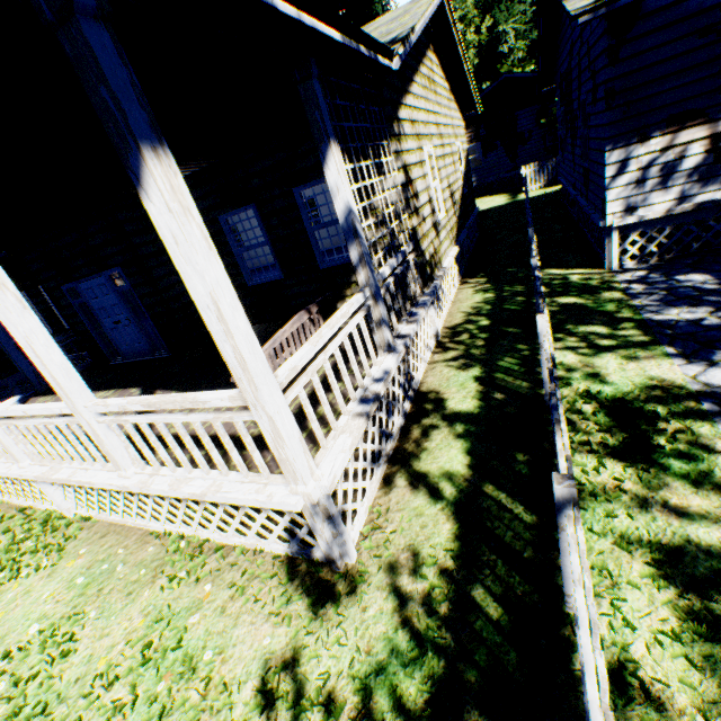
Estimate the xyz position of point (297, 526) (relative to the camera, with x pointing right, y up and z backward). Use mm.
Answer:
(-732, -1946, -4223)

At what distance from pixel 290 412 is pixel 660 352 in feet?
17.2

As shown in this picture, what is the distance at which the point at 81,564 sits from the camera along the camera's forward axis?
15.6 ft

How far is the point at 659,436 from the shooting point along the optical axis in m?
3.83

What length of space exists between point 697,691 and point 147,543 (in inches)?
216

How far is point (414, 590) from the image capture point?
3186 millimetres

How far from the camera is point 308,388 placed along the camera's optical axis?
5047 mm

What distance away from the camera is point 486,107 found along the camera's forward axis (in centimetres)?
2386

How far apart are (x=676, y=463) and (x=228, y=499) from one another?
4329 mm

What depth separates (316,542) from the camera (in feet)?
11.9

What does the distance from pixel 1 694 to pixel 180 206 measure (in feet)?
16.3

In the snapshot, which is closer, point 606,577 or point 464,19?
point 606,577

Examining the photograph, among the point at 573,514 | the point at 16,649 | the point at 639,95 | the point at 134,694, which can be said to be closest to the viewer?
the point at 573,514

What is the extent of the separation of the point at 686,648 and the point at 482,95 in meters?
28.8

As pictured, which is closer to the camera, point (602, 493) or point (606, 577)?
point (606, 577)

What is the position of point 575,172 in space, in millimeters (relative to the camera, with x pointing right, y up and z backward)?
(6683, 5841, -11227)

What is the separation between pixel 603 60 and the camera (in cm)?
645

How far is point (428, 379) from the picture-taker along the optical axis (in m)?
6.25

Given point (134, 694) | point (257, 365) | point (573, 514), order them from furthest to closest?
point (134, 694) → point (257, 365) → point (573, 514)

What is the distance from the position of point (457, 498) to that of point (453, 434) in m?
1.07

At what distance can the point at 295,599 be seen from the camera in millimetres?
3420

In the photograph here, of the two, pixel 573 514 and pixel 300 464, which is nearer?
pixel 573 514

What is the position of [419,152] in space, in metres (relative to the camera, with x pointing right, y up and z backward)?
(1.21, 4.26, -7.39)
